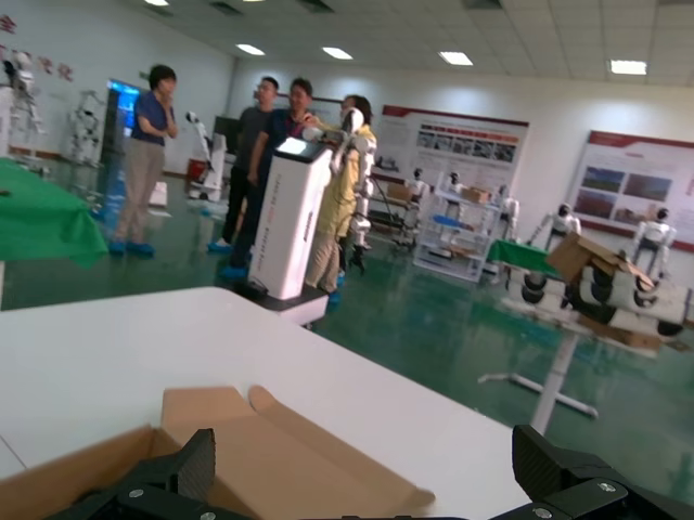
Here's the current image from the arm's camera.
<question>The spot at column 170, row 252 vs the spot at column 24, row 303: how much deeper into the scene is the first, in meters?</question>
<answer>By about 1.5 meters.</answer>
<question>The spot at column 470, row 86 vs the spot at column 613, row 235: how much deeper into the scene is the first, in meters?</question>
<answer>By about 0.8 meters.</answer>
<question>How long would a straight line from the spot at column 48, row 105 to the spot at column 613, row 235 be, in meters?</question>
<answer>It's about 7.3 meters.</answer>
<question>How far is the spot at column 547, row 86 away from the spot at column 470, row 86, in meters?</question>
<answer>I'd say 1.0 meters.</answer>
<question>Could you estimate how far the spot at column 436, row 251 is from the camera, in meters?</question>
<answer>The camera is 5.5 meters from the spot at column 436, row 251.</answer>
